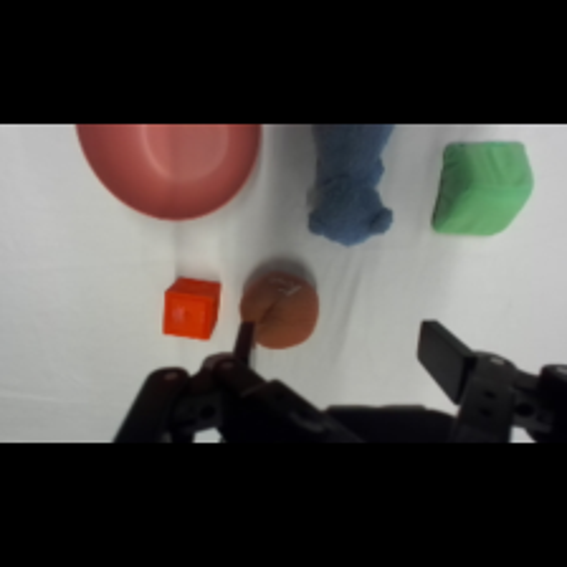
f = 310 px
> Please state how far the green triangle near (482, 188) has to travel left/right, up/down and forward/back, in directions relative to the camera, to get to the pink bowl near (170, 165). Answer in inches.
12.7 inches to the left / 1.6 inches up / 1.8 inches forward
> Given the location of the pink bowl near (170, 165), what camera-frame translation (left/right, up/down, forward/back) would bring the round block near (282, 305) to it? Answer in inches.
5.0 inches to the left / 6.2 inches up / 0.5 inches forward
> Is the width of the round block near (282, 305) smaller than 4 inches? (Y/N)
Y
